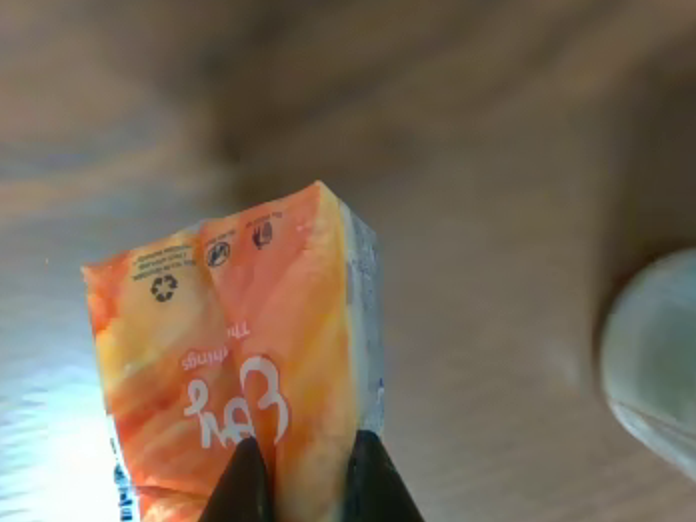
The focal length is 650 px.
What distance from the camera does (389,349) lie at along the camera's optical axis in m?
0.206

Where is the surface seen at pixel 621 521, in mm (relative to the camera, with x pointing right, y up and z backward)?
(93, -89, -230)

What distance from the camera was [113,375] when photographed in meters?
0.110

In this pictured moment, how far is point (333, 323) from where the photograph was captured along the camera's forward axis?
0.092m

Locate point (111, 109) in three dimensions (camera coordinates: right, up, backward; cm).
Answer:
(-6.8, 4.4, -18.1)

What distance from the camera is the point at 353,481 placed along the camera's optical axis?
8.0 cm

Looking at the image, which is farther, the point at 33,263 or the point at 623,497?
the point at 623,497

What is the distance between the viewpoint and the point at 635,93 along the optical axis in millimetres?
207

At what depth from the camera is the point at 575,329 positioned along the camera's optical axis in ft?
0.710

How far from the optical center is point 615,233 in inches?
8.41

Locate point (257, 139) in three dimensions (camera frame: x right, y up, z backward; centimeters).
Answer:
(-2.7, 3.6, -19.0)

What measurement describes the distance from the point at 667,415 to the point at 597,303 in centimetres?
4.1

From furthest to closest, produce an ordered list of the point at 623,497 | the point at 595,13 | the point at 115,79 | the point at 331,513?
the point at 623,497 > the point at 595,13 > the point at 115,79 > the point at 331,513

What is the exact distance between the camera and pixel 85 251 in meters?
0.186

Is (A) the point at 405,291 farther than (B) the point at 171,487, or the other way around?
(A) the point at 405,291

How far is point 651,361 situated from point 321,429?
0.143 m

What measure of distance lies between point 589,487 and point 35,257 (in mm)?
194

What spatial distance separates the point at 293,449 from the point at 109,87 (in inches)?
5.24

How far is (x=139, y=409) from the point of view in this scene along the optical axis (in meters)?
0.107

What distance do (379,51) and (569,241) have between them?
8.5 cm

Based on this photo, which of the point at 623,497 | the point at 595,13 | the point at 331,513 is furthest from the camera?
the point at 623,497

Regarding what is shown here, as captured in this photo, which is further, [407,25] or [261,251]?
[407,25]

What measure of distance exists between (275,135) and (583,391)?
13.1 cm
